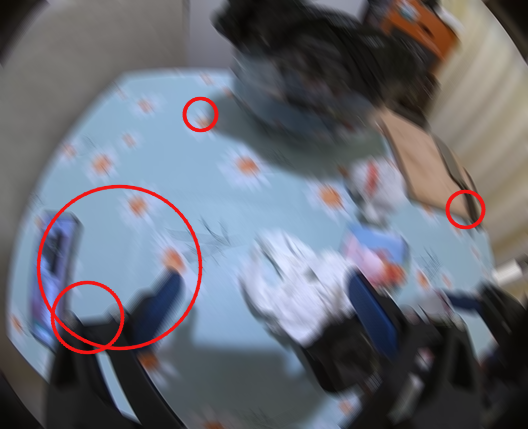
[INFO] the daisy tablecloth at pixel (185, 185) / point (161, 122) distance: 131 millimeters
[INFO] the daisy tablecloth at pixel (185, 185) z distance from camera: 209 millimeters
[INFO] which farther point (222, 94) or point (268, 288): Point (222, 94)
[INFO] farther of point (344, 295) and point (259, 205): Point (259, 205)
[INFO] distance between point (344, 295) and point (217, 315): 105 millimeters
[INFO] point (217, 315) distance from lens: 157 millimeters
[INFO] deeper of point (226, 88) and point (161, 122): Point (226, 88)
